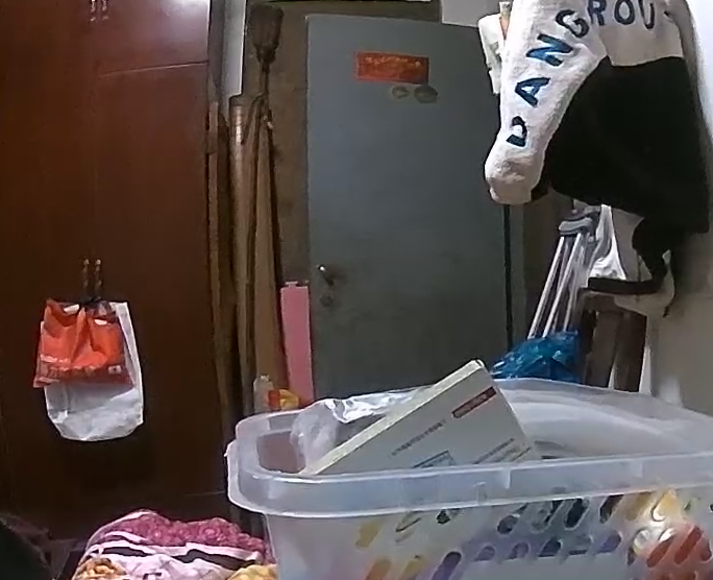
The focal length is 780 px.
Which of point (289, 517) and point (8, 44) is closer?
point (289, 517)

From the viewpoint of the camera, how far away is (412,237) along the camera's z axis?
2.919 metres

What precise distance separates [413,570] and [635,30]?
151.1 centimetres

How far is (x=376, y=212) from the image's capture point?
9.520 feet

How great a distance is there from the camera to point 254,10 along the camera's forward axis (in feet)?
10.111

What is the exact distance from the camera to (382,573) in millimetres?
327

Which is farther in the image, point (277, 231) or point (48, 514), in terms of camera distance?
point (277, 231)

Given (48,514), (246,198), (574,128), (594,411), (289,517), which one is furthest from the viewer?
(246,198)

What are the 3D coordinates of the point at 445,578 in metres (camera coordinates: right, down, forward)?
(0.039, 0.130, 0.334)

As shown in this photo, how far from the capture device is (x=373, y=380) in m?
2.886

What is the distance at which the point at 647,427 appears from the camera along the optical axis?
0.420m

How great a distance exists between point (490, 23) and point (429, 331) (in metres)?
1.307

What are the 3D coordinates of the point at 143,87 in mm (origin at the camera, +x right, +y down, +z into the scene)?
(-730, -710, 2513)

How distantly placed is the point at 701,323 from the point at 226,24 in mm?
2327

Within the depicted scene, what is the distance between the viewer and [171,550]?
4.236 feet

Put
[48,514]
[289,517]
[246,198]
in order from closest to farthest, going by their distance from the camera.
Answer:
1. [289,517]
2. [48,514]
3. [246,198]

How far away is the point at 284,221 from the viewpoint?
117.14 inches

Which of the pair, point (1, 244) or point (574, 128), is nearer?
point (574, 128)

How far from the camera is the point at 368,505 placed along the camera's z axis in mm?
315

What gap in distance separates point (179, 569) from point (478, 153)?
83.86 inches

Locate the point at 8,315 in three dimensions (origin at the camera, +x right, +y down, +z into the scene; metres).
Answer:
(-1.187, 0.021, 2.469)

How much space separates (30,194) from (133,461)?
97.4 centimetres

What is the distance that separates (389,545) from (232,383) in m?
2.439
